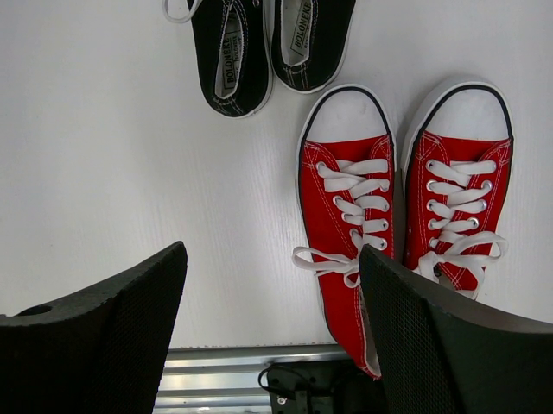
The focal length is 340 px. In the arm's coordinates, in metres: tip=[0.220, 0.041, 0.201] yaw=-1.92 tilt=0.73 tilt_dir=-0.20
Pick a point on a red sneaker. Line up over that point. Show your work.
Red sneaker: pixel (346, 157)
Spot straight below the gripper: (299, 199)
Gap right in the image ≈ 0.040 m
Gap up in the image ≈ 0.039 m
Image right, in the arm's axes = (cos(yaw), sin(yaw)) = (cos(-1.92), sin(-1.92)) = (-0.342, -0.940)
Image up, in the arm's axes = (-sin(yaw), cos(yaw)) = (0.940, -0.342)
Move = gap right × image right + gap up × image up = 0.040 × (-0.342, -0.940) + 0.039 × (0.940, -0.342) = (0.023, -0.051) m
Goal = tip + move = (0.220, 0.041) + (0.023, -0.051) = (0.243, -0.010) m
Distance to move = √(0.023² + (-0.051)²) = 0.056 m
Lined up before the move (within 0.02 m)? 0.056 ≥ 0.02, so no
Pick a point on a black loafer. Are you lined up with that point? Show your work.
Black loafer: pixel (312, 28)
Spot straight below the gripper: (299, 199)
Gap right in the image ≈ 0.011 m
Gap up in the image ≈ 0.135 m
Image right, in the arm's axes = (cos(yaw), sin(yaw)) = (cos(-1.92), sin(-1.92)) = (-0.342, -0.940)
Image up, in the arm's axes = (-sin(yaw), cos(yaw)) = (0.940, -0.342)
Move = gap right × image right + gap up × image up = 0.011 × (-0.342, -0.940) + 0.135 × (0.940, -0.342) = (0.123, -0.057) m
Goal = tip + move = (0.220, 0.041) + (0.123, -0.057) = (0.343, -0.016) m
Distance to move = √(0.123² + (-0.057)²) = 0.136 m
Lined up (within 0.02 m)? 0.136 ≥ 0.02, so no
